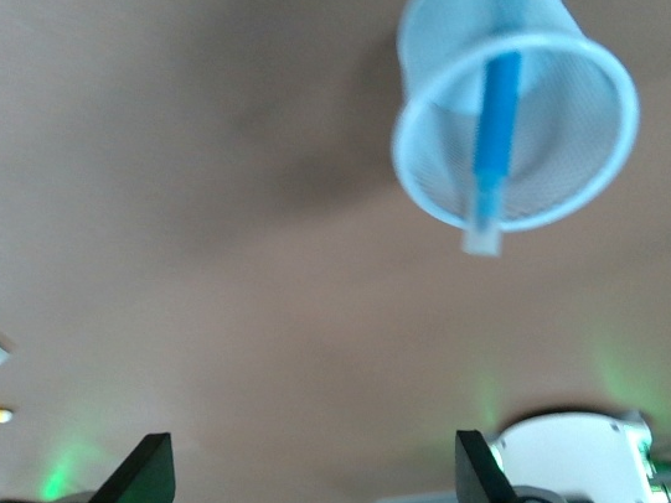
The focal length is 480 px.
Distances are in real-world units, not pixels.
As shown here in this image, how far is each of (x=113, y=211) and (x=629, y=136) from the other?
0.331 meters

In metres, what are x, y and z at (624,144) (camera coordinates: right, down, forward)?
(0.111, -0.041, 0.181)

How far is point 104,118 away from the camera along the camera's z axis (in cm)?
30.4

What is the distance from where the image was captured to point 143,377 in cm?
53.8

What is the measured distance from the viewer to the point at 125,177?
0.337 m

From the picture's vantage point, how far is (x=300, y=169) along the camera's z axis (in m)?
0.320

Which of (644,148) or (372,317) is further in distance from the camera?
(372,317)

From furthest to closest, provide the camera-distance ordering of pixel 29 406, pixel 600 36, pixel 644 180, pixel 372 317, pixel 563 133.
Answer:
pixel 29 406
pixel 372 317
pixel 644 180
pixel 600 36
pixel 563 133

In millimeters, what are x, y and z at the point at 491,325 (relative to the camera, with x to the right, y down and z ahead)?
(141, 66, 426)

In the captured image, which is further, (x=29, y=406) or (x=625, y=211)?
(x=29, y=406)

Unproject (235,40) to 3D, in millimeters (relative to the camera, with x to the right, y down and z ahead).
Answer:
(-54, -115, 263)

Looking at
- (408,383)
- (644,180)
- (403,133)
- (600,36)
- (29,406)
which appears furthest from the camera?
(29,406)

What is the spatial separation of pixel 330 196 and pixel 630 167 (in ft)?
0.639

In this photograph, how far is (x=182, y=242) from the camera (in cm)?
37.9

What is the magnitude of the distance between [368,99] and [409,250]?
12.8 cm

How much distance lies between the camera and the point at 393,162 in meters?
0.312

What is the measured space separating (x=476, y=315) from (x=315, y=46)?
0.265 meters

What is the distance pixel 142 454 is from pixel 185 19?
0.722ft

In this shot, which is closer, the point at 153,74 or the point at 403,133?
the point at 403,133

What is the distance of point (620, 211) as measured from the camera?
324 mm

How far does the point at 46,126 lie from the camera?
0.312 metres

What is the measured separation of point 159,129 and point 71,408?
470 millimetres

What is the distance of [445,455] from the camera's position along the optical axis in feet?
2.101
